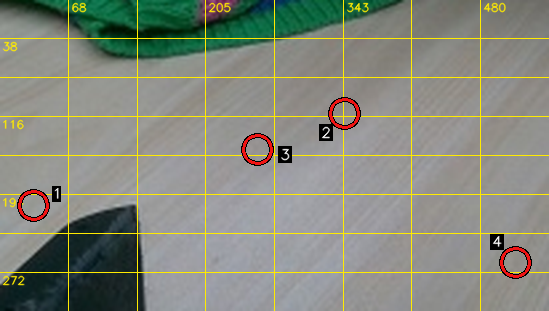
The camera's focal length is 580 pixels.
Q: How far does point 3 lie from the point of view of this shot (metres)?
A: About 0.197 m from the camera.
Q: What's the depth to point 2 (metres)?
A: 0.210 m from the camera.
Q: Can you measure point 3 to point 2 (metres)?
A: About 0.037 m apart.
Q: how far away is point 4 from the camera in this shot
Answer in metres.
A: It's about 0.171 m away.
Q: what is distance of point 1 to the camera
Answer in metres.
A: I'd say 0.178 m.
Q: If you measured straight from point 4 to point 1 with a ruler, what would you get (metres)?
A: Looks like 0.148 m.
